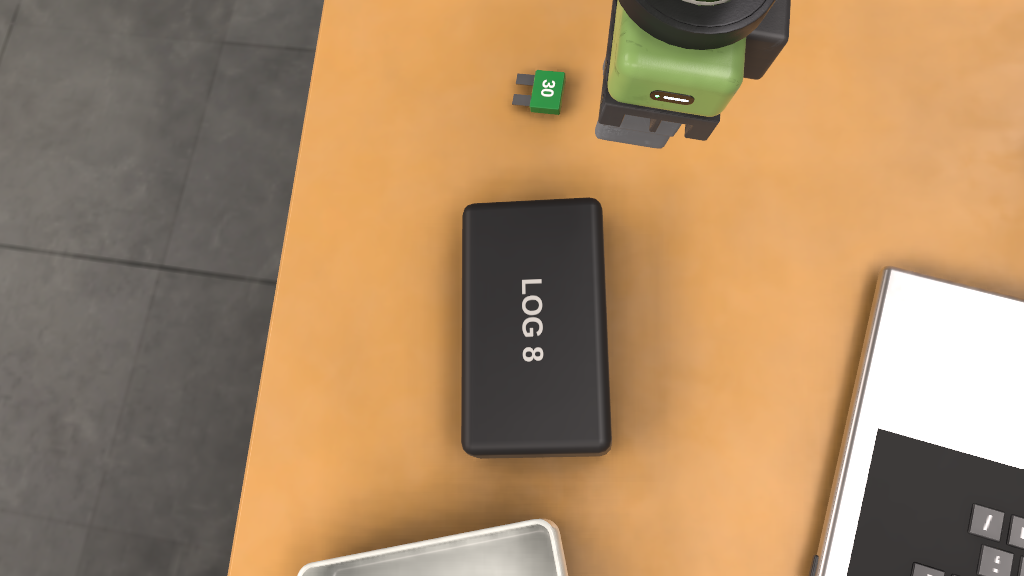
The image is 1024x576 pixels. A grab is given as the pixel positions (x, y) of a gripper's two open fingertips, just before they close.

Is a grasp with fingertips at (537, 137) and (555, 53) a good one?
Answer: Yes

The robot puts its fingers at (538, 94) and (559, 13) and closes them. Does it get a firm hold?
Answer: No

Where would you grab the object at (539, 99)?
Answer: [[536, 130], [553, 58]]

